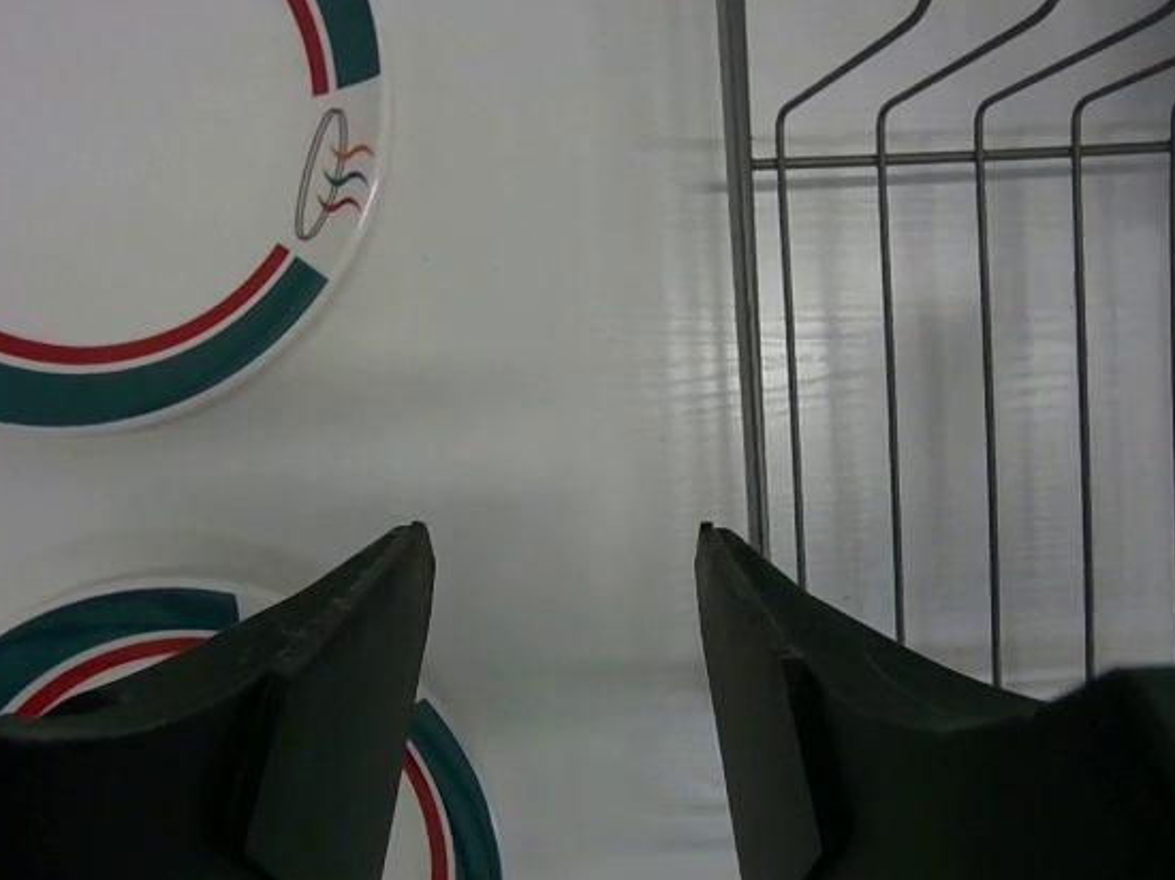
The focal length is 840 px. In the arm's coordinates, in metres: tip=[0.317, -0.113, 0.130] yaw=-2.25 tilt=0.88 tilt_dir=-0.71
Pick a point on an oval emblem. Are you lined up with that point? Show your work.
Oval emblem: pixel (342, 169)
Going straight down, the gripper lands at: (559, 505)
Gap right in the picture: about -0.066 m
Gap up in the picture: about 0.104 m
Picture right, in the arm's axes = (cos(yaw), sin(yaw)) = (cos(-2.25), sin(-2.25)) = (-0.628, -0.778)
Picture up, in the arm's axes = (-sin(yaw), cos(yaw)) = (0.778, -0.628)
Move = gap right * picture right + gap up * picture up = -0.066 * (-0.628, -0.778) + 0.104 * (0.778, -0.628) = (0.122, -0.014) m
New position = tip + move = (0.317, -0.113) + (0.122, -0.014) = (0.439, -0.127) m
Length of the move = sqrt(0.122^2 + (-0.014)^2) = 0.123 m
Lined up (within 0.02 m)? 0.123 >= 0.02, so no
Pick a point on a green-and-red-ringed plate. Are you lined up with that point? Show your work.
Green-and-red-ringed plate: pixel (99, 144)
Going straight down, the gripper lands at: (559, 505)
Gap right in the picture: about -0.142 m
Gap up in the picture: about 0.113 m
Picture right, in the arm's axes = (cos(yaw), sin(yaw)) = (cos(-2.25), sin(-2.25)) = (-0.628, -0.778)
Picture up, in the arm's axes = (-sin(yaw), cos(yaw)) = (0.778, -0.628)
Move = gap right * picture right + gap up * picture up = -0.142 * (-0.628, -0.778) + 0.113 * (0.778, -0.628) = (0.177, 0.040) m
New position = tip + move = (0.317, -0.113) + (0.177, 0.040) = (0.494, -0.073) m
Length of the move = sqrt(0.177^2 + 0.040^2) = 0.181 m
Lined up (within 0.02 m)? 0.181 >= 0.02, so no
